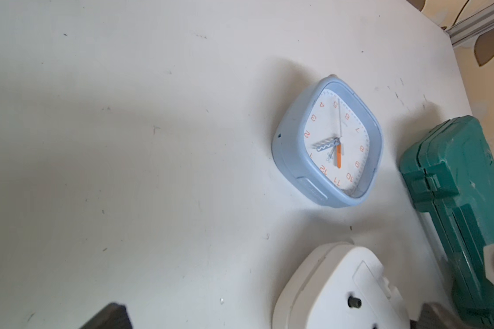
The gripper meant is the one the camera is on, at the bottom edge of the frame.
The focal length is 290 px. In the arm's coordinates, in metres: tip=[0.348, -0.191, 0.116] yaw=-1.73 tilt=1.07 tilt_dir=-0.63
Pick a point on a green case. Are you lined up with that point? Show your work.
Green case: at (446, 168)
Spot straight below the gripper: (161, 309)
Error right in the image ≈ 0.278 m
Error up in the image ≈ 0.129 m
Image right, in the arm's axes = (cos(yaw), sin(yaw)) = (cos(-1.73), sin(-1.73)) = (-0.159, -0.987)
Image up, in the arm's axes = (-sin(yaw), cos(yaw)) = (0.987, -0.159)
Move = error right · image right + error up · image up = 0.278 · (-0.159, -0.987) + 0.129 · (0.987, -0.159) = (0.083, -0.295) m
Goal = tip + move = (0.348, -0.191) + (0.083, -0.295) = (0.431, -0.486) m
Distance to move = √(0.083² + (-0.295)²) = 0.306 m
Lined up (within 0.02 m)? 0.306 ≥ 0.02, so no
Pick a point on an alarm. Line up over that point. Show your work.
Alarm: at (326, 138)
Spot straight below the gripper: (161, 309)
Error right in the image ≈ 0.104 m
Error up in the image ≈ 0.118 m
Image right, in the arm's axes = (cos(yaw), sin(yaw)) = (cos(-1.73), sin(-1.73)) = (-0.159, -0.987)
Image up, in the arm's axes = (-sin(yaw), cos(yaw)) = (0.987, -0.159)
Move = error right · image right + error up · image up = 0.104 · (-0.159, -0.987) + 0.118 · (0.987, -0.159) = (0.100, -0.121) m
Goal = tip + move = (0.348, -0.191) + (0.100, -0.121) = (0.448, -0.312) m
Distance to move = √(0.100² + (-0.121)²) = 0.157 m
Lined up already (within 0.02 m)? 0.157 ≥ 0.02, so no
